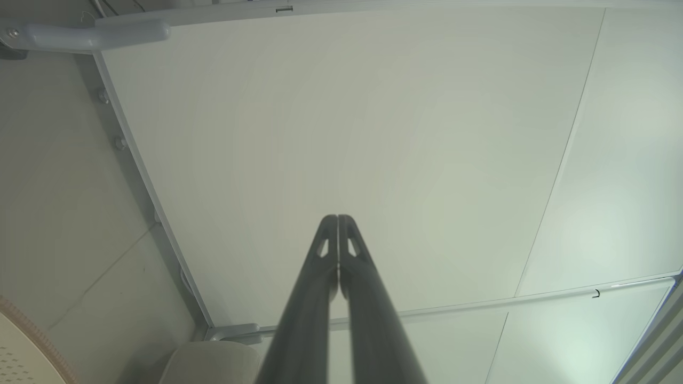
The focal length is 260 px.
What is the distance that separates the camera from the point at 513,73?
2.093 feet

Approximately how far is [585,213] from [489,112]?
545mm

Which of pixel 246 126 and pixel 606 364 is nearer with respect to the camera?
pixel 246 126

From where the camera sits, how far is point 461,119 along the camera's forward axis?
0.683 m

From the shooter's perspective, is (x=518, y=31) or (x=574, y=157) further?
(x=574, y=157)

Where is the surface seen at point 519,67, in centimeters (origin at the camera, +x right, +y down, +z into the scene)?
(44.5, -34.5, 63.3)

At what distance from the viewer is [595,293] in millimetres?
1012

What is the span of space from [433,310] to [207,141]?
97.8 centimetres

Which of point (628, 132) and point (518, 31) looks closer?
point (518, 31)

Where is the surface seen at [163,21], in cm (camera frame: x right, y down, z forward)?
(-38.4, -39.3, 53.1)

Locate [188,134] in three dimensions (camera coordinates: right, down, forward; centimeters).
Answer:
(-38.8, -17.8, 64.6)

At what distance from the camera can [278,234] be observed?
2.656ft

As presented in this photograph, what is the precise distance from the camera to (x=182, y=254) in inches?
32.05

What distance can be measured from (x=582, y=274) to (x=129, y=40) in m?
1.625

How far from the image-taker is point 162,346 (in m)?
0.777

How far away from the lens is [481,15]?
0.576 m

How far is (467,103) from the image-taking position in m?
0.665

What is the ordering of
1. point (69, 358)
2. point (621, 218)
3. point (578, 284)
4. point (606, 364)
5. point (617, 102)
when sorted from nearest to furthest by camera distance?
point (69, 358)
point (617, 102)
point (621, 218)
point (578, 284)
point (606, 364)

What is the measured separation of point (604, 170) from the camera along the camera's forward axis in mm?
781

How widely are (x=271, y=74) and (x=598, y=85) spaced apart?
2.811ft

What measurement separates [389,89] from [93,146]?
73.8cm

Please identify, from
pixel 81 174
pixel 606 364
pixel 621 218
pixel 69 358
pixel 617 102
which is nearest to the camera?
pixel 69 358

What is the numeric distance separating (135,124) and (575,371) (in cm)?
217.0
